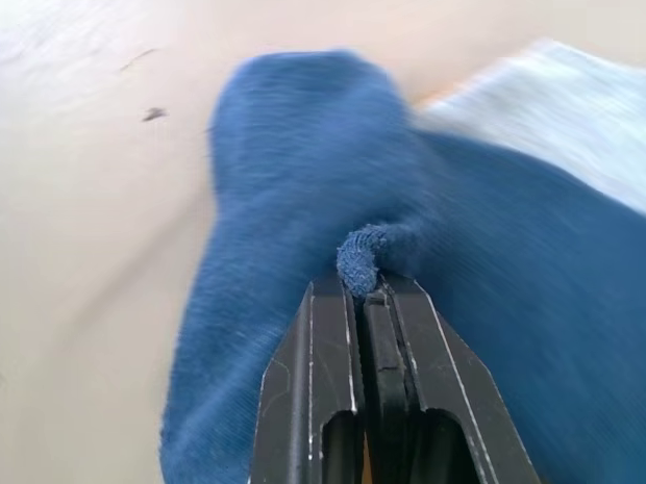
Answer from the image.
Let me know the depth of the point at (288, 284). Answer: From the lens, the point at (288, 284) is about 9.8cm away.
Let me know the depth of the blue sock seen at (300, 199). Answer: From the lens, the blue sock seen at (300, 199) is about 10.9cm away.
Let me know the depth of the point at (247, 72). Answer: From the lens, the point at (247, 72) is about 14.1cm away.
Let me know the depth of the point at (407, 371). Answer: From the lens, the point at (407, 371) is about 6.3cm away.
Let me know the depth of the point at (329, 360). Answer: From the lens, the point at (329, 360) is about 6.4cm away.
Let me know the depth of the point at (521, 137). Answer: From the lens, the point at (521, 137) is about 15.0cm away.
